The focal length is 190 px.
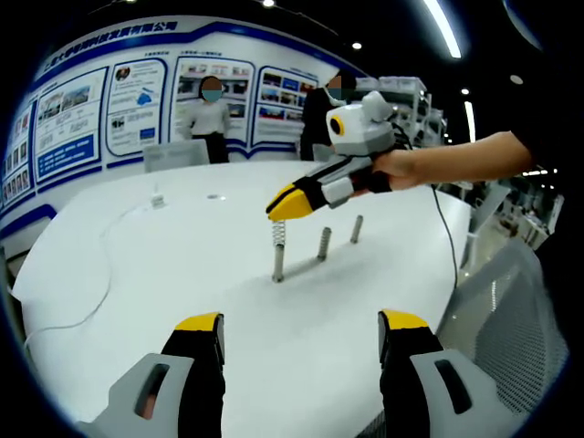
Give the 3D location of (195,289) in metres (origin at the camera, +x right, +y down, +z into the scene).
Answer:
(-0.137, 0.089, 0.225)

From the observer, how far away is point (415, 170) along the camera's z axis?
0.681 feet

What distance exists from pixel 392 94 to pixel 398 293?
2628 mm

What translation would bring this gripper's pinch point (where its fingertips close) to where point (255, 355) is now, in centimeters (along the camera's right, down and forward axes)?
(-4.7, 7.5, 4.4)

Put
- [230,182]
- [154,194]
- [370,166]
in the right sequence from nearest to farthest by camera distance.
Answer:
1. [370,166]
2. [154,194]
3. [230,182]

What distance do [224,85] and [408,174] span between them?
2.304 meters

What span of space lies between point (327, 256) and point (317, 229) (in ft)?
0.328

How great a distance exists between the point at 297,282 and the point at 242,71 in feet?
7.983

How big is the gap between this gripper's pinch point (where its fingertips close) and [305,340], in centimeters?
9.8

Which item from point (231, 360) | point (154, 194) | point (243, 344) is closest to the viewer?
point (231, 360)

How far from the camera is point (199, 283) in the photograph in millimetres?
237

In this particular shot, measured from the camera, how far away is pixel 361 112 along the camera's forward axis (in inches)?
7.35

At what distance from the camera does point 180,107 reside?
1.491m

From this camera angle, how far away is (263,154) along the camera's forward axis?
7.897 feet

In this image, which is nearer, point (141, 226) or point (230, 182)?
point (141, 226)

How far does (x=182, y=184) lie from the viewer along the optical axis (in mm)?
621

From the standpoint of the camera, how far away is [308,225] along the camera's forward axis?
17.15 inches

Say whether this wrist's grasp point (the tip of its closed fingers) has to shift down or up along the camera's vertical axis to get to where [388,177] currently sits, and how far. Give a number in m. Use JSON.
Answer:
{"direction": "up", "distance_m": 0.121}

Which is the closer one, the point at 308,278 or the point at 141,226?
the point at 308,278

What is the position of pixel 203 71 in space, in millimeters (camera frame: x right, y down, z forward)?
(-1019, -1657, 1432)

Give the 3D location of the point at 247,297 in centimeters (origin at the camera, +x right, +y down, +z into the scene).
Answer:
(-6.4, 9.5, 23.2)

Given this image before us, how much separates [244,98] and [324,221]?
7.135 ft

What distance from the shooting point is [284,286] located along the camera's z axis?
260mm

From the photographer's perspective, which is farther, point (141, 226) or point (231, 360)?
point (141, 226)

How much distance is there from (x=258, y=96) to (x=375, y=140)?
238.1cm

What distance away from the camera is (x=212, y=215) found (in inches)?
16.76

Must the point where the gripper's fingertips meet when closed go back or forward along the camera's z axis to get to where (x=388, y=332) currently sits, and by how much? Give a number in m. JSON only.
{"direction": "back", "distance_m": 0.040}
